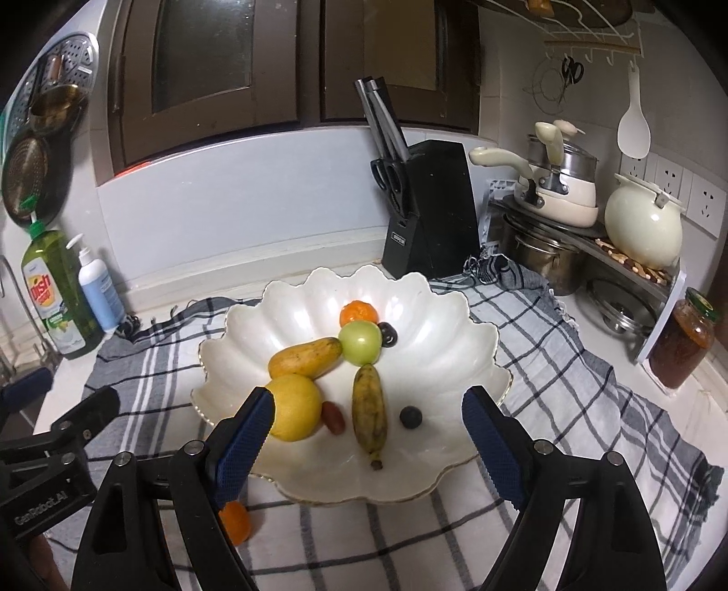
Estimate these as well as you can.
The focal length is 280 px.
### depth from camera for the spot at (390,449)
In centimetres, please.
22.1 cm

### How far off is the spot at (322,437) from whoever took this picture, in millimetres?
232 mm

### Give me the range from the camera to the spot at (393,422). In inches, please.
9.8 in

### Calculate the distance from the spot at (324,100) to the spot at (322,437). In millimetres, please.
520 mm

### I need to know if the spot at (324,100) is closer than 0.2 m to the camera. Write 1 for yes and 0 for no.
0

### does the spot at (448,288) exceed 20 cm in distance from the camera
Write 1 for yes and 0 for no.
1

